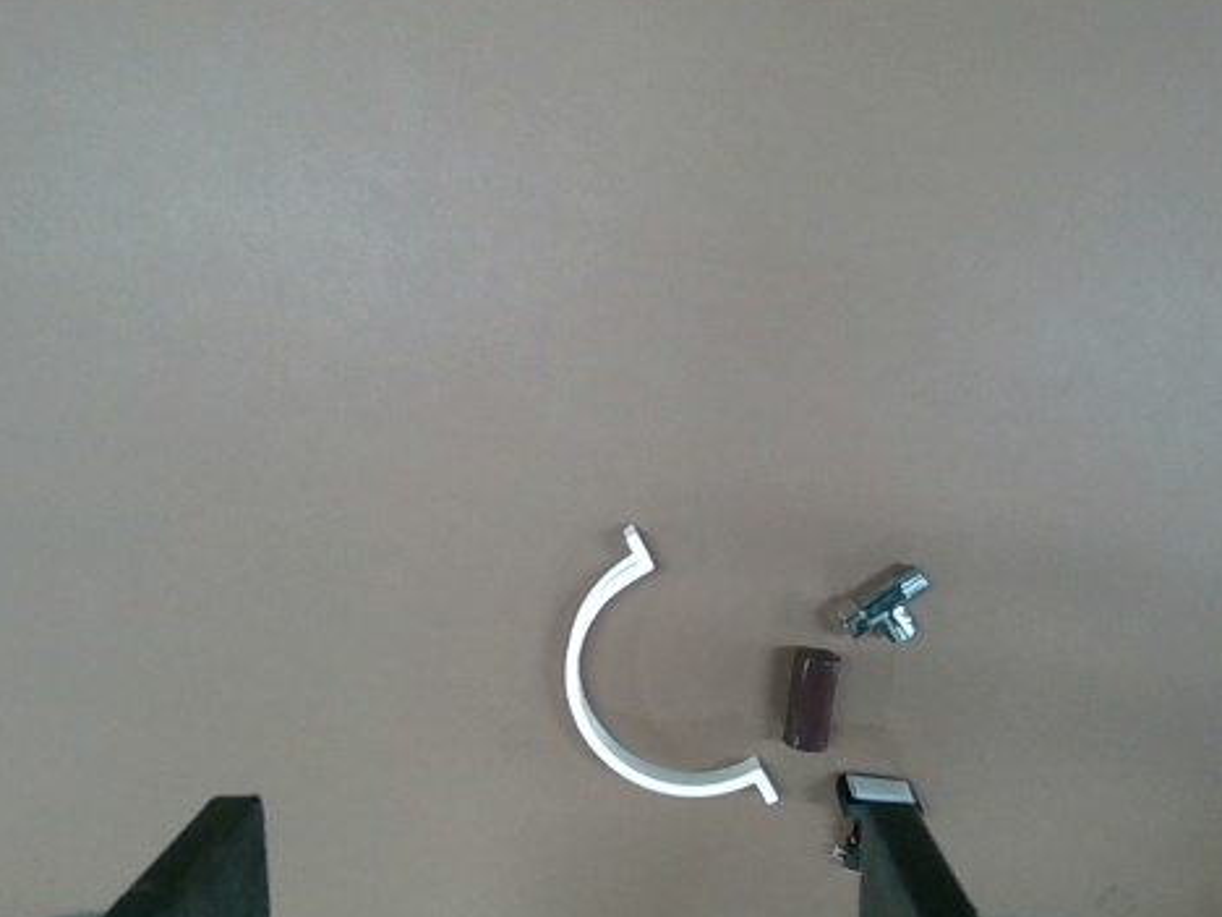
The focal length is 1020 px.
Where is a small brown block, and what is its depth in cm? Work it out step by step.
Location: (810, 691)
Endpoints: (806, 751), (815, 650)
Size in pixels = sqrt((815 - 806)^2 + (751 - 650)^2) = 101 px
True size ≈ 6.5 cm
Depth = focal length * true size / size in pixels = 1020 * 6.5 / 101 = 65.6 cm
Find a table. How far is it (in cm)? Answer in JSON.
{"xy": [560, 858], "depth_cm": 67.9}
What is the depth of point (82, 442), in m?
0.643
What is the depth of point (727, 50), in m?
0.617
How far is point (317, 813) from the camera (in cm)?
67.3
